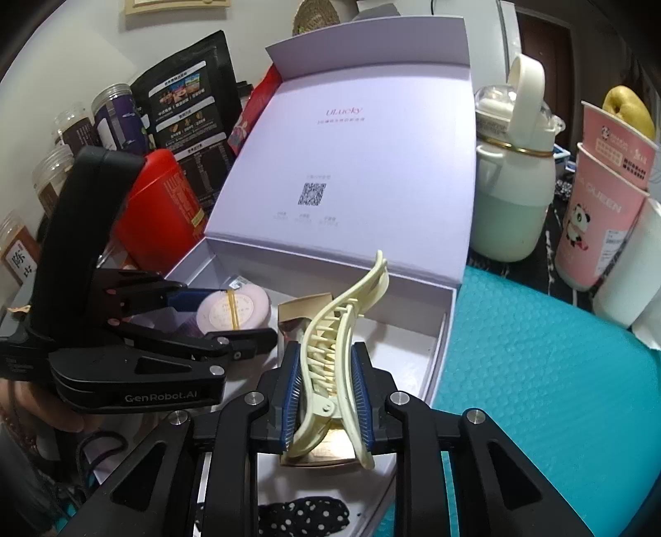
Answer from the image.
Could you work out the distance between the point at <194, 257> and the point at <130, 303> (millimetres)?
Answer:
95 mm.
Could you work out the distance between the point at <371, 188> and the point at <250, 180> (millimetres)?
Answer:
116 mm.
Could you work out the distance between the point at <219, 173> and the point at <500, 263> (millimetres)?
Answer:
329 mm.
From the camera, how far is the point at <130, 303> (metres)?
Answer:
0.131 m.
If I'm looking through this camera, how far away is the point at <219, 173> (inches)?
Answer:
10.6 in.
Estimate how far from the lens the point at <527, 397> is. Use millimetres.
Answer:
118 mm.
